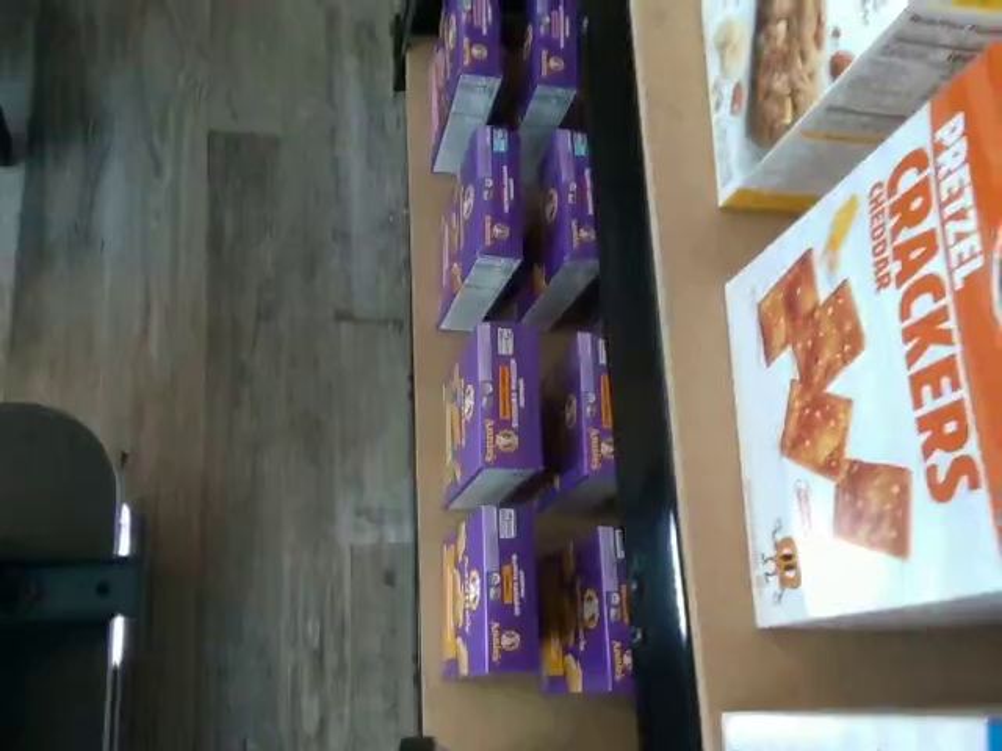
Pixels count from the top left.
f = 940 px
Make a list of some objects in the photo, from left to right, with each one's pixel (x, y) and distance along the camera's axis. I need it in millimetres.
black chair: [7, 147]; 1061 mm
black chair: [69, 571]; 630 mm
purple snack box: [470, 32]; 934 mm
purple snack box: [479, 262]; 894 mm
purple snack box: [489, 565]; 789 mm
purple snack box: [492, 393]; 834 mm
purple snack box: [548, 89]; 948 mm
purple snack box: [567, 265]; 900 mm
purple snack box: [580, 454]; 847 mm
purple snack box: [586, 637]; 838 mm
pretzel crackers box: [800, 91]; 341 mm
pretzel crackers box: [866, 340]; 289 mm

